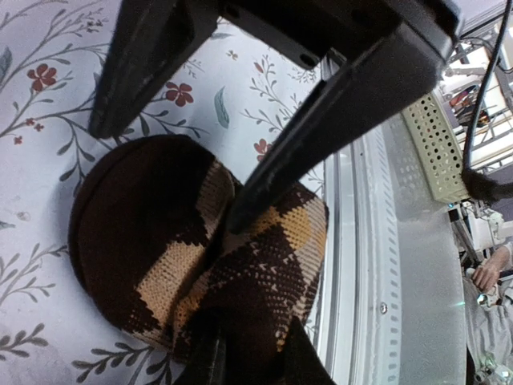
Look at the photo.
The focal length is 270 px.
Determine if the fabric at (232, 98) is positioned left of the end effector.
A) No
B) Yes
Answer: B
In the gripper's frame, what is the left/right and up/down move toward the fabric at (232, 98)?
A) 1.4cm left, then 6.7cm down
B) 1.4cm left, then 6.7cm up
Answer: B
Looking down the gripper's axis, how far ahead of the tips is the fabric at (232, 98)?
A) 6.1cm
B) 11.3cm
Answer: B
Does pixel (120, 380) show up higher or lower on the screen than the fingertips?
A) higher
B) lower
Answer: B
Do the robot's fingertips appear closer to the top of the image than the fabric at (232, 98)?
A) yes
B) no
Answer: B
